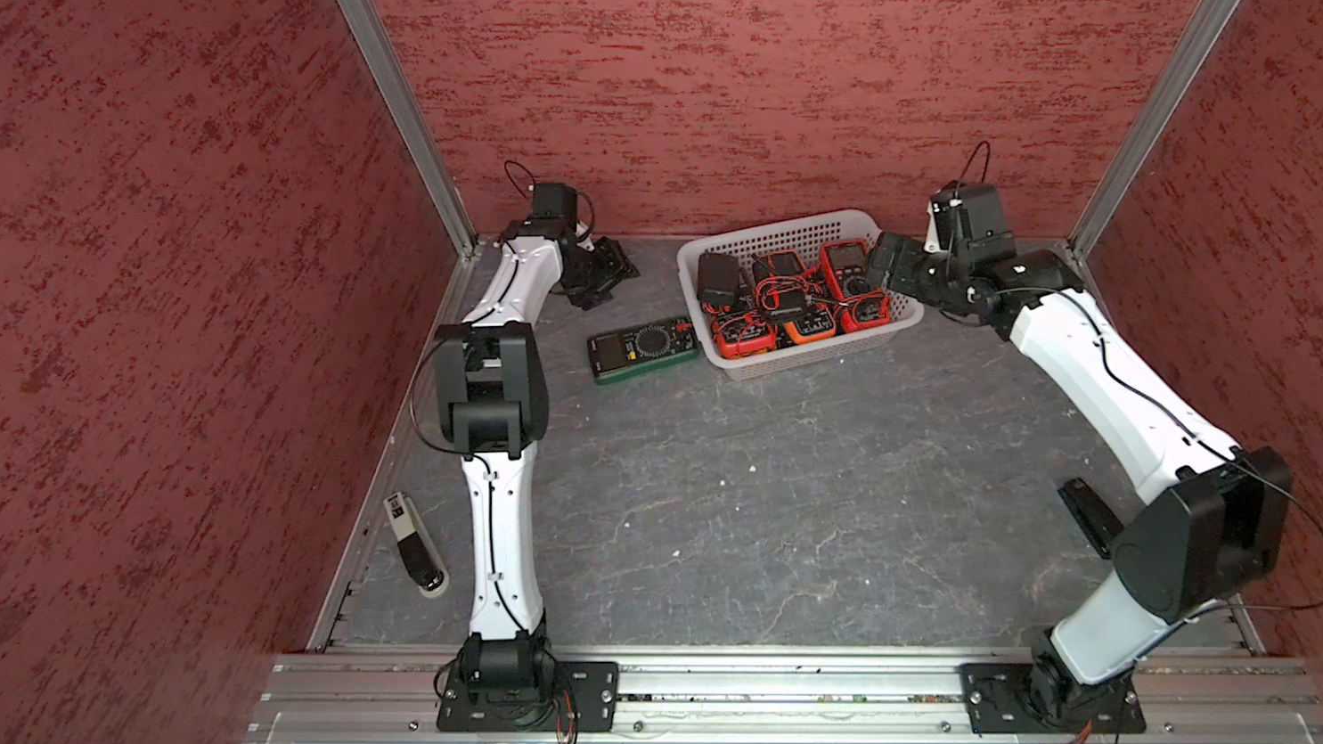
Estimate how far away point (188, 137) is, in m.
0.648
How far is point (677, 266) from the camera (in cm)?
105.4
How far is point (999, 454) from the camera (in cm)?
96.7
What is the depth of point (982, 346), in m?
1.092
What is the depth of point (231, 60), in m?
0.701
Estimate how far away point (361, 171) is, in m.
0.942
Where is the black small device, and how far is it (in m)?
(716, 277), 1.061 m
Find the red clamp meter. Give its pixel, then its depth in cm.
(863, 301), 101.5 cm
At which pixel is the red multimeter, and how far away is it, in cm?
(740, 332), 98.1 cm
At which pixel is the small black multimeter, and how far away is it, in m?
(781, 282), 0.969 m
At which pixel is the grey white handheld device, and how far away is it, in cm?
(428, 572), 80.8 cm
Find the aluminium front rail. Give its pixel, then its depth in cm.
(658, 692), 77.0 cm
